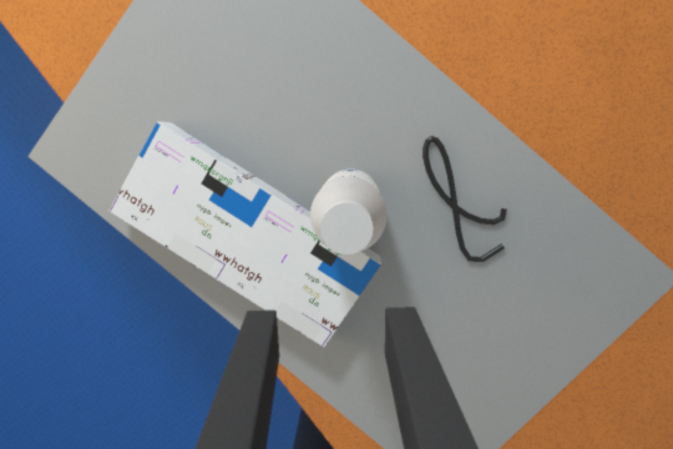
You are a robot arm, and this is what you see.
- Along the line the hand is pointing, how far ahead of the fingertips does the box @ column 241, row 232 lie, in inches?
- 11.1 inches.
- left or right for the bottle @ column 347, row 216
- Right.
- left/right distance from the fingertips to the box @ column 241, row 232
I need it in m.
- Left 0.072 meters.
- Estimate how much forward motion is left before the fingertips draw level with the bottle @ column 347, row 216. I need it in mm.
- 159 millimeters.
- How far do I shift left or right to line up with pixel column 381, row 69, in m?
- Right 0.047 meters.
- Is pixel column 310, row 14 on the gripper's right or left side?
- Left.
